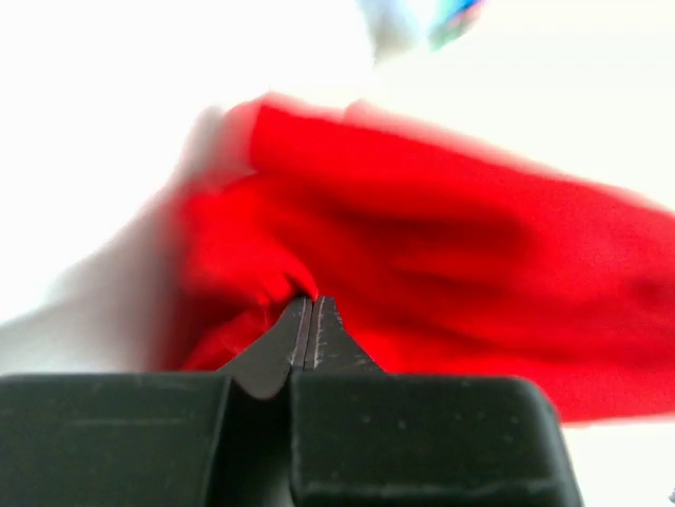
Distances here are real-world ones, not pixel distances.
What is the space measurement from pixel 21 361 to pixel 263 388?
0.136 metres

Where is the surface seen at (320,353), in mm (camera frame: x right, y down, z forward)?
(-2, 21, 91)

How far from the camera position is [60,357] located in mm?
168

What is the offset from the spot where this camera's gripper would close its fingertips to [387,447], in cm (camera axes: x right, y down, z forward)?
(1.0, -0.3, -11.9)

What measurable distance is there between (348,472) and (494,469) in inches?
0.42

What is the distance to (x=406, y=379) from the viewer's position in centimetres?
3.4

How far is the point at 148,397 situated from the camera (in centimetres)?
3.3

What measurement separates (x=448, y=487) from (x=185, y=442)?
0.80 inches

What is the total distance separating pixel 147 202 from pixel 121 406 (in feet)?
0.594

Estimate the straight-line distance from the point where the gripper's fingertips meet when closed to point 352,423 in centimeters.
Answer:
11.8

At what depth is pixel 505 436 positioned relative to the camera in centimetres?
3.1

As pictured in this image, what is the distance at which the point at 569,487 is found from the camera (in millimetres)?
29

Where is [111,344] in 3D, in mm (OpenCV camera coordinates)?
(-102, 41, 191)

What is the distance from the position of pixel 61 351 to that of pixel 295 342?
0.125 meters

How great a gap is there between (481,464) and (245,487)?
1.38 inches

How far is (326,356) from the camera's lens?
3.47 inches

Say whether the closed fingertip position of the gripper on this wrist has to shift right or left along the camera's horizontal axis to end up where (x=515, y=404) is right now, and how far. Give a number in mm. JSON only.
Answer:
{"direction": "right", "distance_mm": 20}

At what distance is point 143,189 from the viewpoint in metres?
0.192

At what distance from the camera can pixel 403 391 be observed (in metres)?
0.033

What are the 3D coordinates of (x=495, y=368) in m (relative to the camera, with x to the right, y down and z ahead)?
(0.074, 0.049, 0.184)

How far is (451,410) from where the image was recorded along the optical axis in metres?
0.032
